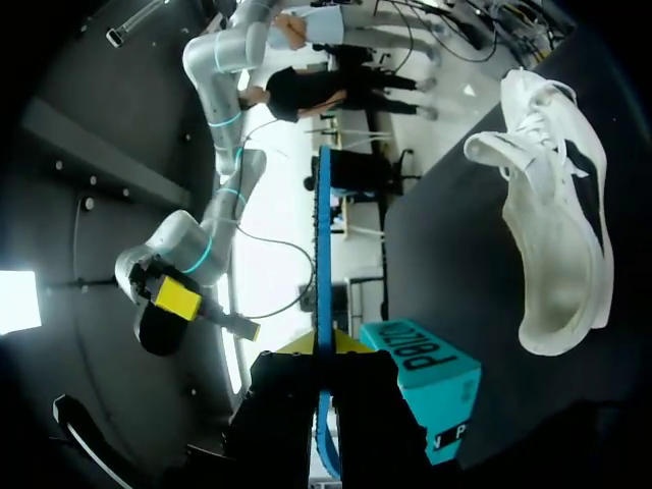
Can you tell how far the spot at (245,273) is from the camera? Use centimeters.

It's roughly 317.1 centimeters from the lens.

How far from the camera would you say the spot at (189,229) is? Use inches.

The depth is 14.9 inches.

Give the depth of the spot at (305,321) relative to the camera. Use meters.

Its depth is about 3.101 meters.

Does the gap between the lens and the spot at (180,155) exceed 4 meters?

no

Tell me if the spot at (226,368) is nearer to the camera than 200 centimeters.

no

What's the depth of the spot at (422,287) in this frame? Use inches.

Around 21.4 inches.

